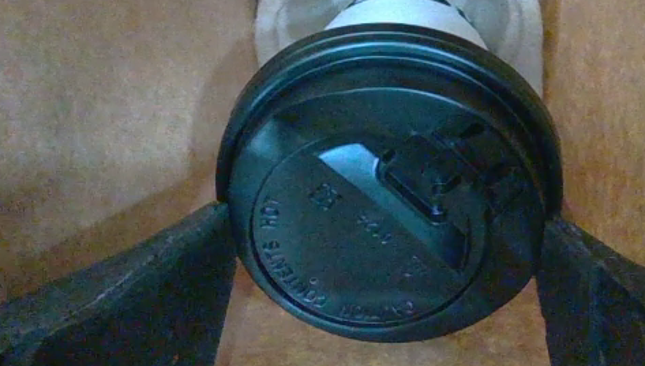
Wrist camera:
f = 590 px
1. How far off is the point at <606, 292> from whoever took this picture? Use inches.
It's 3.5 inches away.
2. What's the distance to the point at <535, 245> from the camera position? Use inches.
5.3 inches or so.
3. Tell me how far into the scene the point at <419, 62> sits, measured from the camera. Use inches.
Roughly 5.1 inches from the viewpoint.
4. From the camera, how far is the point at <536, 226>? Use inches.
Estimated at 5.1 inches.
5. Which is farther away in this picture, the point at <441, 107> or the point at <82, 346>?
Farther: the point at <441, 107>
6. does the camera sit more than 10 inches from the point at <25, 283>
no
